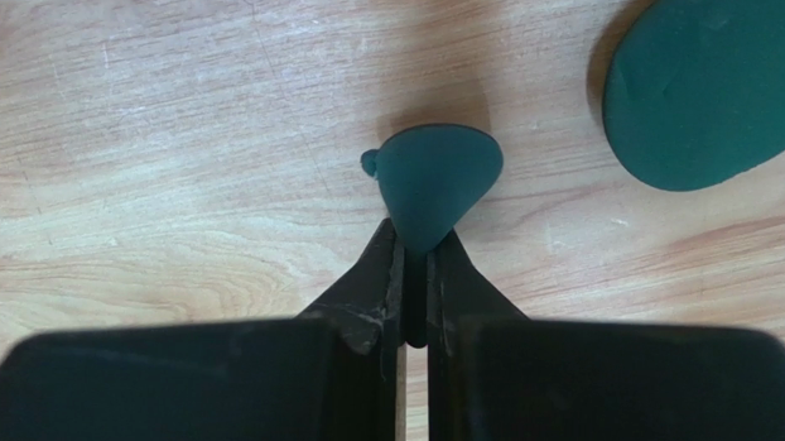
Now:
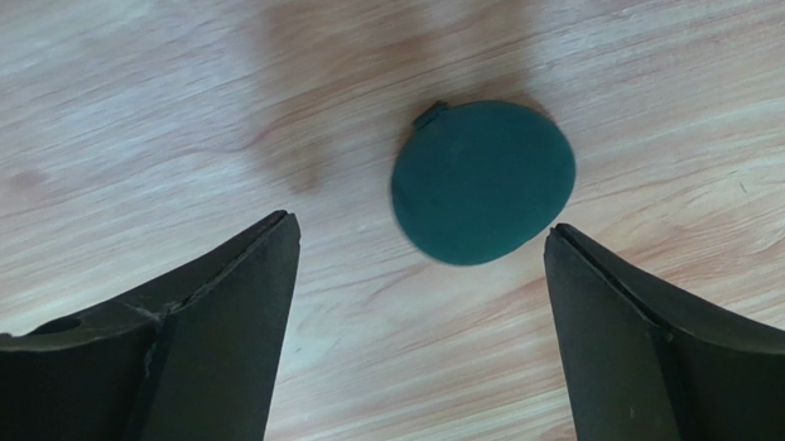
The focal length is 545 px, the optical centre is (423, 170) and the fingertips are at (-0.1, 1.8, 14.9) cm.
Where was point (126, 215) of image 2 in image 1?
[253, 63]
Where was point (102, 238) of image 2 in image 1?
[215, 90]
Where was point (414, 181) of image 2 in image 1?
[646, 62]
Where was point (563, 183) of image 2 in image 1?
out of view
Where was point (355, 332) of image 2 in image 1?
[486, 262]
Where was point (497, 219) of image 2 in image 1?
[737, 127]
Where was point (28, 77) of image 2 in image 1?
out of view
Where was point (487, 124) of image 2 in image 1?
out of view
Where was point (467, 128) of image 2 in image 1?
out of view
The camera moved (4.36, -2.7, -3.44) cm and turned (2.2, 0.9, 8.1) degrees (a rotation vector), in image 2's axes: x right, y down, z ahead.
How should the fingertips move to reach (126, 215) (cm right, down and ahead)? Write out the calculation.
Match in image 1: (253, 63)
Lens distortion: small
Corrected for the turn = (253, 63) rotated by (-2.2, -0.9, -8.1) degrees = (233, 110)
Disparity in x = 233 - 126 = 107 px
Pixels from centre = 233 - 423 = -190 px
Depth = (focal length × move right - pixels from centre × move ahead) / disparity = (545 × 4.36 - (-190) × (-3.44)) / 107 = (2376.2 - 653.6) / 107 = 1722.6 / 107 = 16.1 cm
Right of the camera = (x - centre x) × depth / focal length = (126 - 423) × 16.1 / 545 = -8.8 cm
Down from the camera = (y - centre y) × depth / focal length = (215 - 170) × 16.1 / 545 = 1.3 cm
From the fingertips = (right, down, depth) - fingertips = (-8.8, 1.3, 16.1) - (-0.1, 1.8, 14.9) = (-8.7, -0.5, 1.2) cm
Would closing now pinch that exact spot? no
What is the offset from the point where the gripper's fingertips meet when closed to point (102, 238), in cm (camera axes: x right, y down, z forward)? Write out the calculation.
Match in image 1: (215, 90)
Lens distortion: small
Corrected for the turn = (215, 90) rotated by (-2.2, -0.9, -8.1) degrees = (198, 141)
Disparity in y = 141 - 238 = -97 px
Pixels from centre = 141 - 170 = -29 px
Depth = (focal length × move down - pixels from centre × move ahead) / disparity = (545 × (-2.7) - (-29) × (-3.44)) / (-97) = (-1471.5 - 99.76) / (-97) = -1571.26 / (-97) = 16.2 cm
Right of the camera = (x - centre x) × depth / focal length = (102 - 423) × 16.2 / 545 = -9.5 cm
Down from the camera = (y - centre y) × depth / focal length = (238 - 170) × 16.2 / 545 = 2.0 cm
From the fingertips = (right, down, depth) - fingertips = (-9.5, 2.0, 16.2) - (-0.1, 1.8, 14.9) = (-9.4, 0.2, 1.3) cm
Would closing now pinch that exact spot? no
